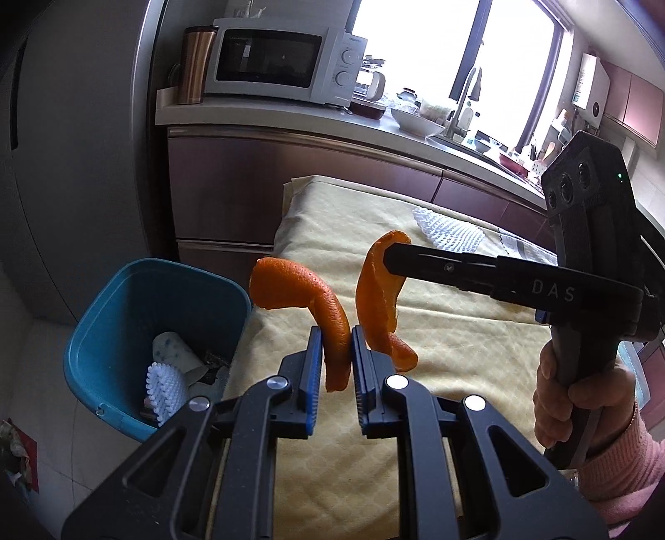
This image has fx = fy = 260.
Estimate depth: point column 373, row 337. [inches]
5.2 inches
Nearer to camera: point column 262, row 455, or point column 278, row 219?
point column 262, row 455
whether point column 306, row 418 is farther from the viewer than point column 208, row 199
no
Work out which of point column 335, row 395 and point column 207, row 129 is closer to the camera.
point column 335, row 395
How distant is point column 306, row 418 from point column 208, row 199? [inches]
24.6 inches
